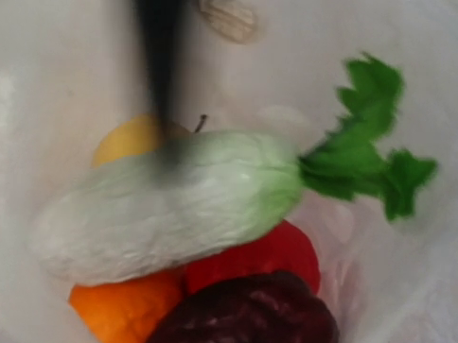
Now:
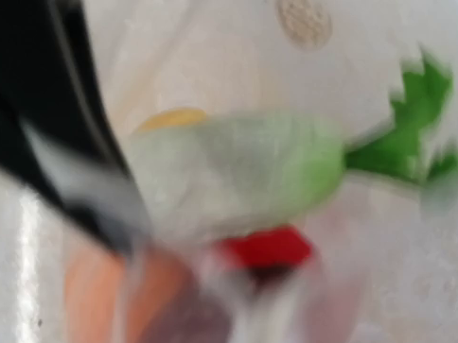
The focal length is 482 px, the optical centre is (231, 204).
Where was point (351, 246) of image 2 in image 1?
[323, 232]
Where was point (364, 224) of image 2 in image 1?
[338, 211]
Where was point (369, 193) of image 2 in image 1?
hidden
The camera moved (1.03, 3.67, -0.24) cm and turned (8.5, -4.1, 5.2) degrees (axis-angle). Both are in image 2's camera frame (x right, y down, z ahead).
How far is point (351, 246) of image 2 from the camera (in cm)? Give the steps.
In image 1: (323, 232)
Lens distortion: small
Without the rotation = (323, 232) rotated by (-8.5, 4.1, -5.2) degrees = (367, 295)
Disparity in y = 295 - 246 = 49 px
Pixels from centre = 295 - 204 = 91 px
Depth = (focal length * move down - pixels from centre * move ahead) / disparity = (482 * 3.67 - 91 * (-0.24)) / 49 = (1768.94 - (-21.84)) / 49 = 1790.78 / 49 = 36.5 cm
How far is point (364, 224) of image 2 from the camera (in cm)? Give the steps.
In image 1: (338, 211)
Lens distortion: small
Without the rotation = (338, 211) rotated by (-8.5, 4.1, -5.2) degrees = (380, 272)
Disparity in y = 272 - 224 = 48 px
Pixels from centre = 272 - 204 = 68 px
Depth = (focal length * move down - pixels from centre * move ahead) / disparity = (482 * 3.67 - 68 * (-0.24)) / 48 = (1768.94 - (-16.32)) / 48 = 1785.26 / 48 = 37.2 cm
